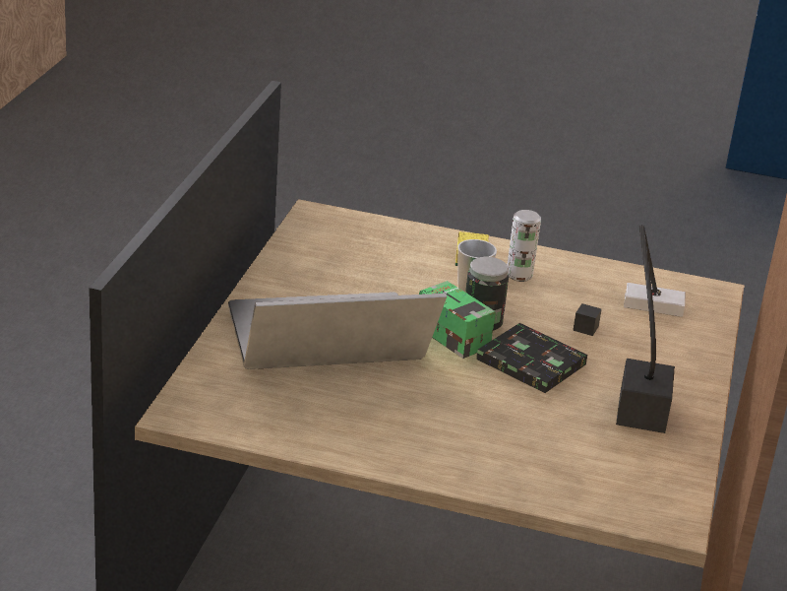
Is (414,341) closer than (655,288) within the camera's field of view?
Yes

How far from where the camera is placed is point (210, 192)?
2871mm

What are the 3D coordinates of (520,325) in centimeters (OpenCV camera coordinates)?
(23.3, 5.5, 288.1)

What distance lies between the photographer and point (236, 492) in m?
3.45

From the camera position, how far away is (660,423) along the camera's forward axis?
2.65m

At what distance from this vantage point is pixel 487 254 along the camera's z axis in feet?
9.79

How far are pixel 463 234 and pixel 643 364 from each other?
1.920 feet

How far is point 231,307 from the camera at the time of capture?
9.434 feet

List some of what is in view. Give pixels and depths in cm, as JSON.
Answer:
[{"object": "laptop", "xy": [334, 328], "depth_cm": 265.8}, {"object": "can", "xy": [523, 245], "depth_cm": 302.2}]

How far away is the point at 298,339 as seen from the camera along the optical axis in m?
2.67

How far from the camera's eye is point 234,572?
3225 millimetres

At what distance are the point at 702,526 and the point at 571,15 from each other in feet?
13.25

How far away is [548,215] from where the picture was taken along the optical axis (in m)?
4.71

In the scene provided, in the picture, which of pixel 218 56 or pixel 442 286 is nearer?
pixel 442 286

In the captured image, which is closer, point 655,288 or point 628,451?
point 628,451

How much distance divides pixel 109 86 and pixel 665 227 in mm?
1914

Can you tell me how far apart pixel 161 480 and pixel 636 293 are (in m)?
0.96

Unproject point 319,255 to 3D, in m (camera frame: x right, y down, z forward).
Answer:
(-0.146, -0.078, 3.092)
